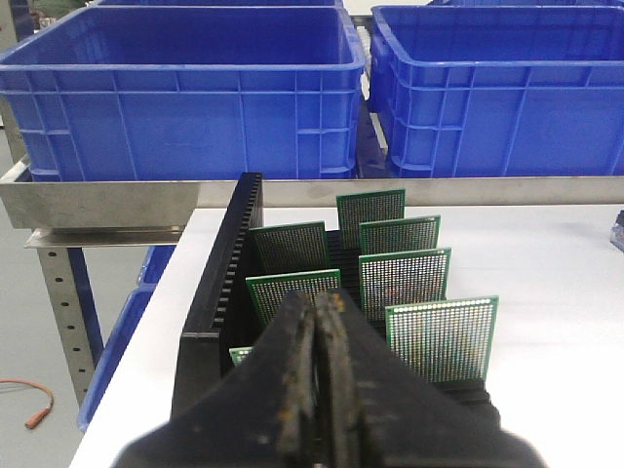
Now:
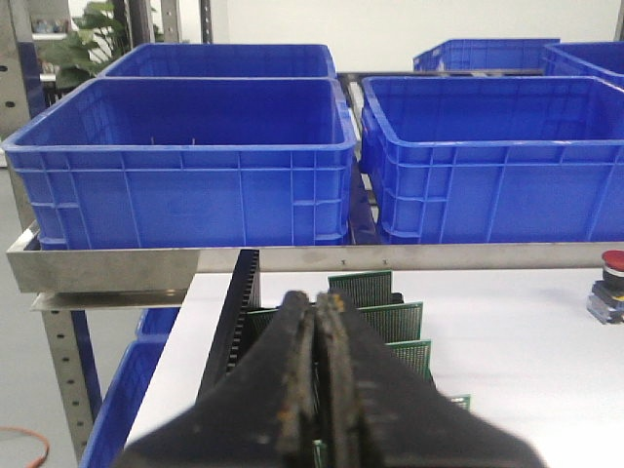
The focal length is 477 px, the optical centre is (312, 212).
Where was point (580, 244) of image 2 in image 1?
[603, 178]
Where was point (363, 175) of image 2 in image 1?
[371, 115]
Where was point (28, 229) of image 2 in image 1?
[20, 161]
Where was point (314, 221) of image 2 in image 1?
[320, 152]
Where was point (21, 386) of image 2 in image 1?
[25, 338]
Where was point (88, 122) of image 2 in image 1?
[80, 51]
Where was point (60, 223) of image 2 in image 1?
[52, 152]
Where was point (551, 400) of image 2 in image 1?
[574, 326]
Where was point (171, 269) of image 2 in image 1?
[169, 203]
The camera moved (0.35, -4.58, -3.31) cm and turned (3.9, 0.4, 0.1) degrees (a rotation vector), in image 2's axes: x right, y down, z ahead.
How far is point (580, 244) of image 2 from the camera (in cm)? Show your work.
Match in image 1: (603, 178)
Lens distortion: small
Without the rotation = (603, 178) rotated by (-3.9, -0.4, -0.1) degrees = (598, 210)
Shift in y = 210 - 244 = -34 px
Pixels from centre = 210 - 212 = -2 px
Depth = (focal length × move down - pixels from centre × move ahead) / shift = (477 × (-4.58) - (-2) × (-3.31)) / (-34) = (-2184.66 - 6.62) / (-34) = -2191.28 / (-34) = 64.4 cm
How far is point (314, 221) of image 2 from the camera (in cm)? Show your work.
Match in image 1: (320, 152)
Lens distortion: small
Without the rotation = (320, 152) rotated by (-3.9, -0.4, -0.1) degrees = (317, 185)
Shift in y = 185 - 221 = -36 px
Pixels from centre = 185 - 212 = -27 px
Depth = (focal length × move down - pixels from centre × move ahead) / shift = (477 × (-4.58) - (-27) × (-3.31)) / (-36) = (-2184.66 - 89.37) / (-36) = -2274.03 / (-36) = 63.2 cm
